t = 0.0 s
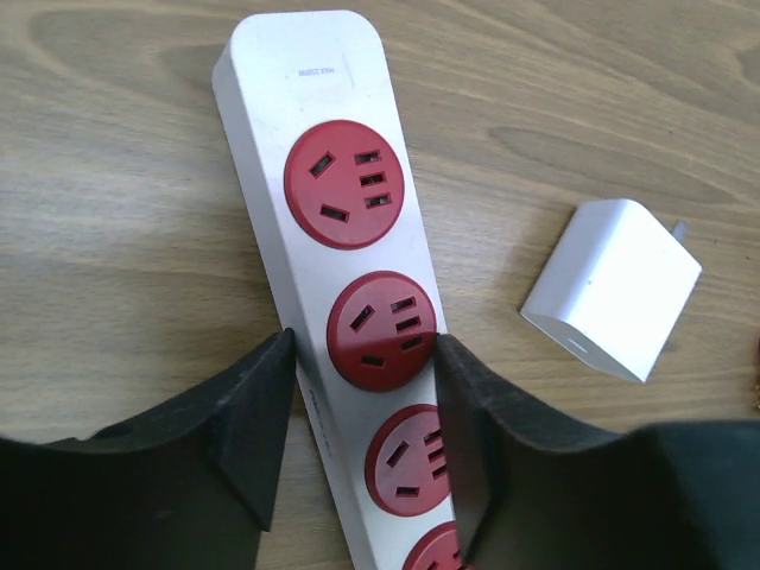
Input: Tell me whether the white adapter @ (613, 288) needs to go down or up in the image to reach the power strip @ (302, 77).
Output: up
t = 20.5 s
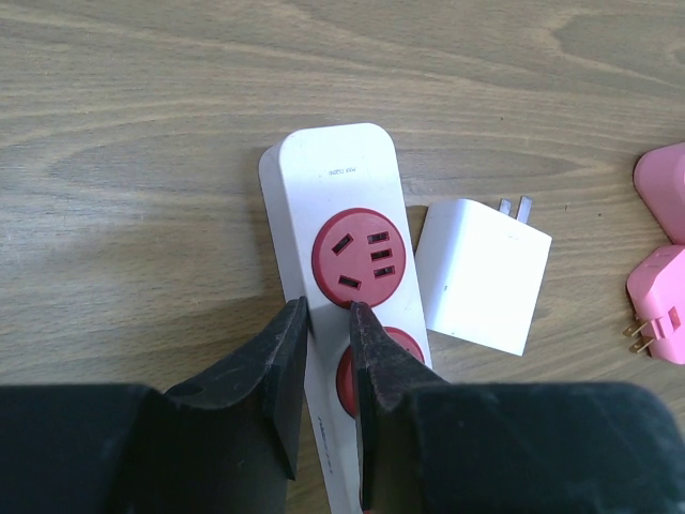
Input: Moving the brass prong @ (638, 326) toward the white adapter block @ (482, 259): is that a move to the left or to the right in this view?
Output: left
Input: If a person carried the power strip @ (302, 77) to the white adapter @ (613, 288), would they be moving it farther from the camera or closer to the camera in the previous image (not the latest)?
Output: farther
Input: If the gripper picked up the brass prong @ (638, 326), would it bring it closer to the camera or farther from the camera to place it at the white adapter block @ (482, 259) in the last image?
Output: closer
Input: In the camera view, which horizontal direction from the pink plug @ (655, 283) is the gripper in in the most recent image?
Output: left
